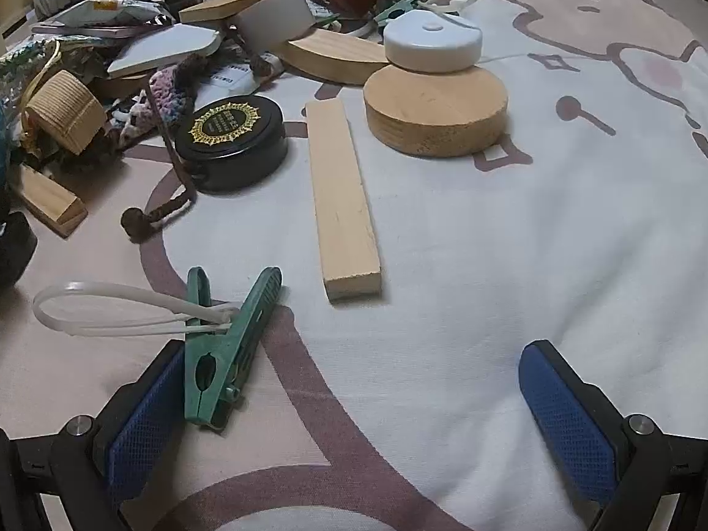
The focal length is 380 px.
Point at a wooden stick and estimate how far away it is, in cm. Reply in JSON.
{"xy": [343, 201], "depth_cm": 12.4}
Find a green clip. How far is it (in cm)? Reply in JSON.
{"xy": [230, 354], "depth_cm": 9.5}
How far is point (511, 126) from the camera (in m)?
0.16
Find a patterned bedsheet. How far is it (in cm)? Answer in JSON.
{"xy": [542, 213], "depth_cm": 12.7}
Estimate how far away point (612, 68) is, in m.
0.20
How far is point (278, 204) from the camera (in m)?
0.14
